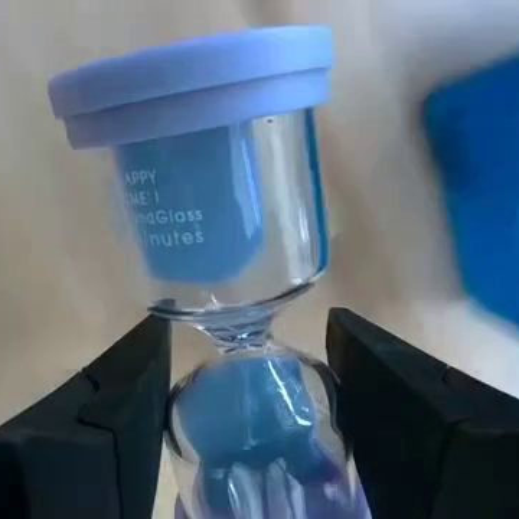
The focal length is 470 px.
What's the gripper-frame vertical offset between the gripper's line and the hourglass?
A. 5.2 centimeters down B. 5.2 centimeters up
B
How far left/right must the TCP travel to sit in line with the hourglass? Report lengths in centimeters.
1.3 centimeters to the left
